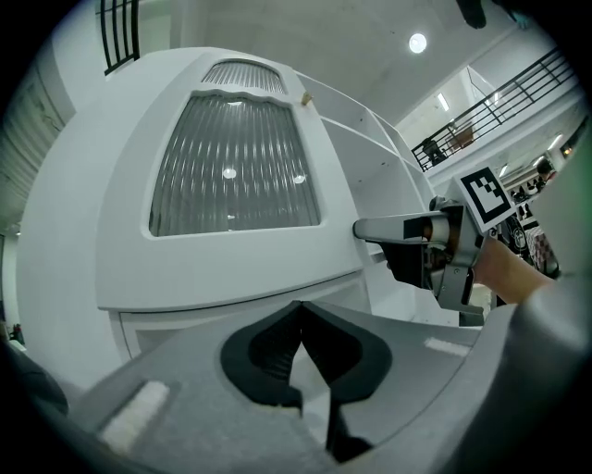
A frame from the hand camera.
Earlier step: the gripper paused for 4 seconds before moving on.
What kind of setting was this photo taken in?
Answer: A large indoor space with railings
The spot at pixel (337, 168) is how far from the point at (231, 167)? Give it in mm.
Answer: About 145mm
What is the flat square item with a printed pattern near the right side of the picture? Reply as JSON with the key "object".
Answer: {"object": "black-and-white fiducial marker"}
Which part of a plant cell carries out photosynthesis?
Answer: The chloroplast
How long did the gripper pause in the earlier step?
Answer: It paused for 4 seconds.
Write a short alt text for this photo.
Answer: Fisheye wrist-camera view of a gripper in front of a white cabinet with a ribbed glass panel.
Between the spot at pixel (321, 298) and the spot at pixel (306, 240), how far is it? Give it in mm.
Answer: About 68mm
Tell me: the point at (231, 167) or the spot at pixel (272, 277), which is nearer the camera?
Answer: The spot at pixel (272, 277)
